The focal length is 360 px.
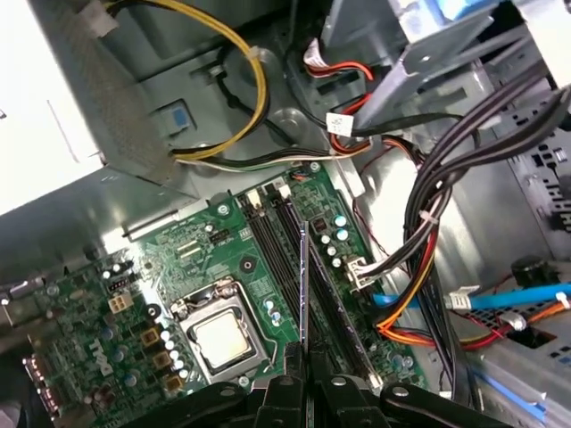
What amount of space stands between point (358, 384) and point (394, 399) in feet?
0.042

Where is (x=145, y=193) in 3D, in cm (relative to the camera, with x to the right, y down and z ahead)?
(-6.7, -1.2, 17.0)

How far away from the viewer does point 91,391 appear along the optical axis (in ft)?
0.808

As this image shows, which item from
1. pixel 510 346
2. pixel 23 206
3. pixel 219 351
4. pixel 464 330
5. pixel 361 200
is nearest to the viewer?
pixel 23 206

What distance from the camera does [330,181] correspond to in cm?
25.7

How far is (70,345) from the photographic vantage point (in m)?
0.247

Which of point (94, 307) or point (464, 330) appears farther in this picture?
point (94, 307)

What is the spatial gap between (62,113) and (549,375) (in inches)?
8.90

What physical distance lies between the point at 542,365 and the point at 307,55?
7.98 inches

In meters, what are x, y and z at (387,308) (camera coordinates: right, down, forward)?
(0.063, 0.055, 0.214)

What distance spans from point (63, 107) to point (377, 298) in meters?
0.198

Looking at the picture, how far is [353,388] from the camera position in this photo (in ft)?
0.326

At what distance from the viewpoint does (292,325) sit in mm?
253

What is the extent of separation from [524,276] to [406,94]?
166mm

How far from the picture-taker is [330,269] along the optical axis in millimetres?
252

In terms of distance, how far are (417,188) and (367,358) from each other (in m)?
0.120

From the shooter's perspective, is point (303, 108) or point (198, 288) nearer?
point (303, 108)

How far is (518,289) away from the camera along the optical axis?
9.77 inches

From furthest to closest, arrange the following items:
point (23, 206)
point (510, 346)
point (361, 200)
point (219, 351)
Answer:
1. point (361, 200)
2. point (219, 351)
3. point (510, 346)
4. point (23, 206)

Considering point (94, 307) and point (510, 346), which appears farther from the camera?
point (94, 307)

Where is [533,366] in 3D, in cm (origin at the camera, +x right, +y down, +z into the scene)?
(12.2, 7.3, 17.1)

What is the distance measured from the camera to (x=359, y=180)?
0.862 feet

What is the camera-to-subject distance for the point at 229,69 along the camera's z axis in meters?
0.267
